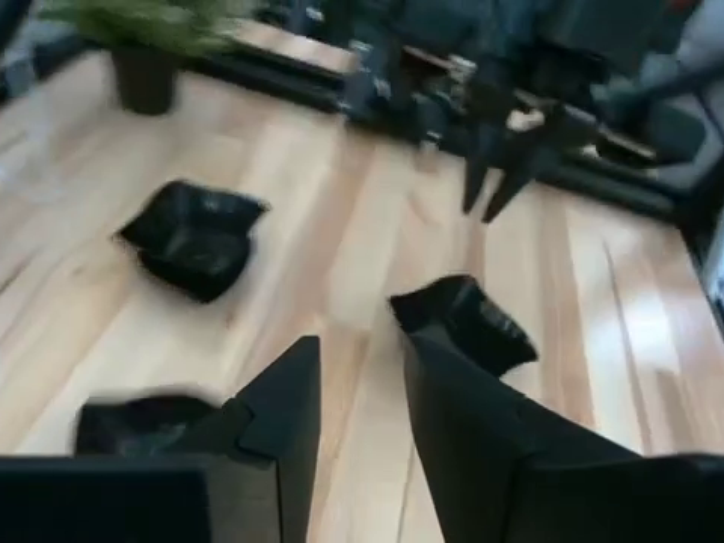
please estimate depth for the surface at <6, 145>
Around 41.2 cm.
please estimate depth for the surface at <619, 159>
Around 61.2 cm.
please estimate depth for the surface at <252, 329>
Around 34.9 cm.
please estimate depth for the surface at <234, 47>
Around 60.2 cm.
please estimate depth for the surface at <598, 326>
Around 44.5 cm.
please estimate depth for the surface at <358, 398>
Around 33.3 cm.
